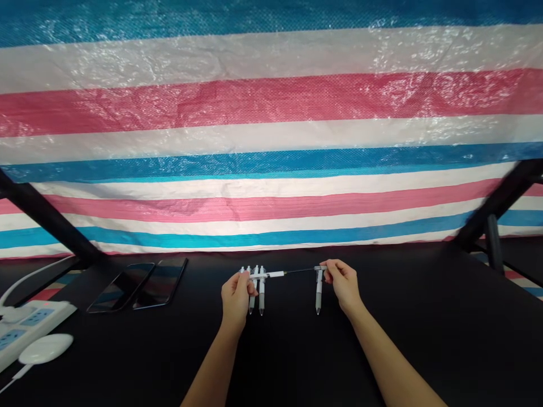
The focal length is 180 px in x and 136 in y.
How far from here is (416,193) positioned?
38.7 cm

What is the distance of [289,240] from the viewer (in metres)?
0.489

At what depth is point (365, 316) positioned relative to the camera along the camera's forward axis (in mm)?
291

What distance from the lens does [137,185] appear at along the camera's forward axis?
16.32 inches

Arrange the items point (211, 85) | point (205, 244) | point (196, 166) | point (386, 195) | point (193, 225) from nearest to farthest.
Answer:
point (211, 85) < point (196, 166) < point (386, 195) < point (193, 225) < point (205, 244)

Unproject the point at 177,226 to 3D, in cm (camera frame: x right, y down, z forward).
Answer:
(-22.2, 7.3, 43.9)

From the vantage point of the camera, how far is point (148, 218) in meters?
0.419

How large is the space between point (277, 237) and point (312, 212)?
141mm

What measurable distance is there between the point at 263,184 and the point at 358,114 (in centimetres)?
22.6

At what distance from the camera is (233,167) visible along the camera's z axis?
327 mm

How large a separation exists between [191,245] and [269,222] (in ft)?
0.787

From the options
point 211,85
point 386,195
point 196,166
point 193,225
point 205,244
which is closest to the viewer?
point 211,85

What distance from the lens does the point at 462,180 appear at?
0.377 metres

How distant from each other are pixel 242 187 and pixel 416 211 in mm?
442

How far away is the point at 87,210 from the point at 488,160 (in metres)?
0.863

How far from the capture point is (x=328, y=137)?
295 millimetres

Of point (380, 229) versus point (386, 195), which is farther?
point (380, 229)

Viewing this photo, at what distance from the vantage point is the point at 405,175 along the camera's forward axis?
34.6 cm

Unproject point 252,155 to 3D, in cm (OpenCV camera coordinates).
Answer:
(-3.2, -11.2, 31.5)

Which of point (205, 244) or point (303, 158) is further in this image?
point (205, 244)

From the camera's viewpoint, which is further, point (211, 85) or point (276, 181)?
point (276, 181)

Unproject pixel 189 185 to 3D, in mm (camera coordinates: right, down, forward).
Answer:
(-175, -52, 396)

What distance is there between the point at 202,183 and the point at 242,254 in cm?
32.1
